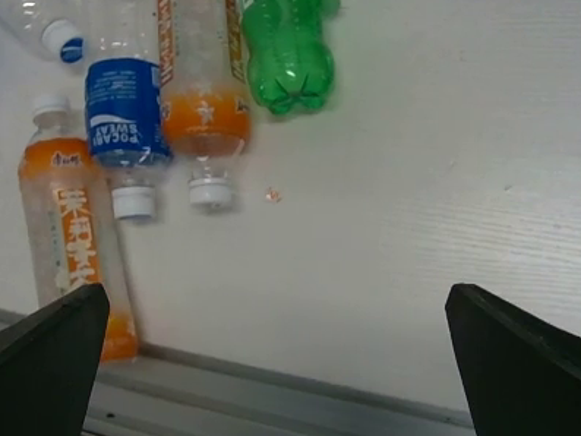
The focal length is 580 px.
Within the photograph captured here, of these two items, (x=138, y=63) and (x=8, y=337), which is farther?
(x=138, y=63)

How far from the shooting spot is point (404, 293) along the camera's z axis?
38.8 cm

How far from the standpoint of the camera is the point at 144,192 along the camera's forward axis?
44.6 centimetres

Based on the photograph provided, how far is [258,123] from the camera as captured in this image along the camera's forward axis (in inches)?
17.09

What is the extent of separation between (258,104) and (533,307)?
239mm

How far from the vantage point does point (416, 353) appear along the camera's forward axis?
1.252 ft

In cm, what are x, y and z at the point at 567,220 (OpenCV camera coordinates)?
(17.4, 0.1, 36.3)

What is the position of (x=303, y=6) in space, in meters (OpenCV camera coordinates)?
(0.009, -0.141, 0.381)

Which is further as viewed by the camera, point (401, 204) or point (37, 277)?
point (37, 277)

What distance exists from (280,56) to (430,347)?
216mm

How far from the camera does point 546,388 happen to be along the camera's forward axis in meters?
0.10

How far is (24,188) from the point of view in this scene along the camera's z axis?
0.44m

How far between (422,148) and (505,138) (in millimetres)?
54

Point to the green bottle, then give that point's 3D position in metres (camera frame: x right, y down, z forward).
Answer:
(286, 5), at (-0.003, -0.142, 0.379)

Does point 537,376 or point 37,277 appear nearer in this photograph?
point 537,376

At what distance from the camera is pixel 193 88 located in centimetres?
38.6

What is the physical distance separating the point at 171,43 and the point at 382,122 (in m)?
0.16

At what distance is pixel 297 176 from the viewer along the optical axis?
1.378 ft
